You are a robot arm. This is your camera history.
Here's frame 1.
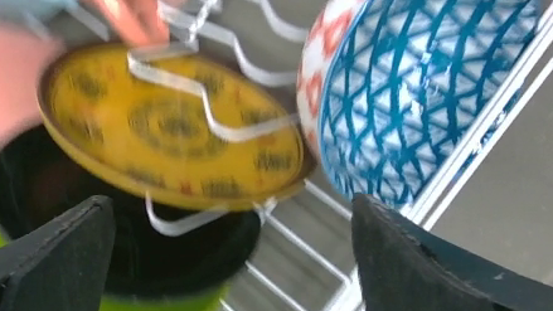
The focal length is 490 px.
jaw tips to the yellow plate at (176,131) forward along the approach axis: 9.4cm
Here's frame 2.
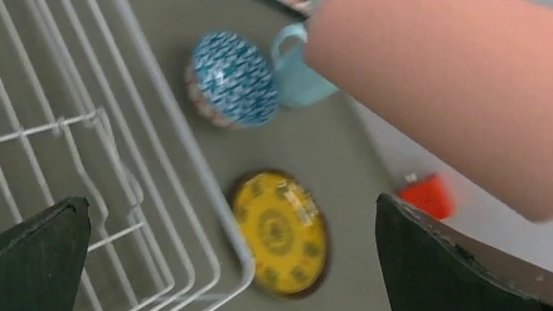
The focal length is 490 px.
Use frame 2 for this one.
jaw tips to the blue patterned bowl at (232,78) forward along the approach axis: 33.5cm
